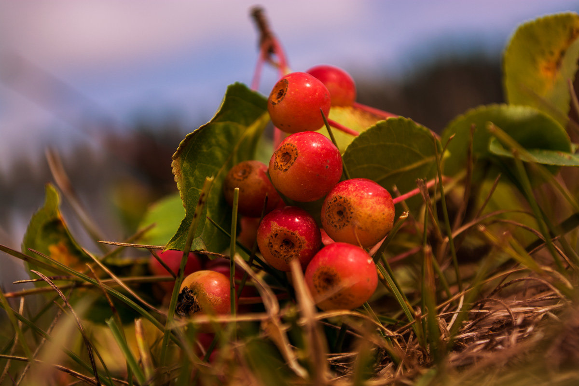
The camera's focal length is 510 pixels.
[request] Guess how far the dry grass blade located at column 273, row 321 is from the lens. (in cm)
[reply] 8.0
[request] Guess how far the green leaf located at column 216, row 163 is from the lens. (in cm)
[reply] 11.8
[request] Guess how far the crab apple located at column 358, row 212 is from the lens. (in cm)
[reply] 9.3
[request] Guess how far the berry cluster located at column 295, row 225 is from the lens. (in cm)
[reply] 9.6
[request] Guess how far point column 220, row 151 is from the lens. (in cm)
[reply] 11.9
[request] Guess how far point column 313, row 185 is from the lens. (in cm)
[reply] 9.8
